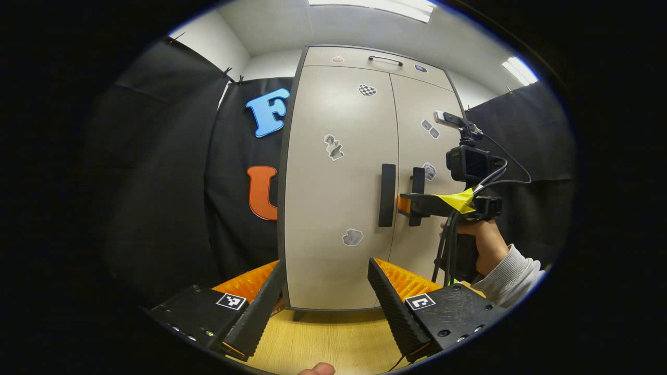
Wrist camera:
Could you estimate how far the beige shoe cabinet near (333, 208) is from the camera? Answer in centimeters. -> about 33.7 cm
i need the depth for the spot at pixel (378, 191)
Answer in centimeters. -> about 34.1 cm
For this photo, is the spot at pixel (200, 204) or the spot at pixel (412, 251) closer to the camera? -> the spot at pixel (412, 251)
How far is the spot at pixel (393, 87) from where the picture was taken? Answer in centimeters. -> about 33.8 cm
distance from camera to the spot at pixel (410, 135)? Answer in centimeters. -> about 34.2 cm
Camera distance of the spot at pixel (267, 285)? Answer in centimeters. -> about 9.2 cm
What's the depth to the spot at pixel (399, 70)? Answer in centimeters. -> about 33.8 cm
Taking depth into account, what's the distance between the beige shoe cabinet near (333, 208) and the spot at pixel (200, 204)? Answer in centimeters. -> about 66.3 cm
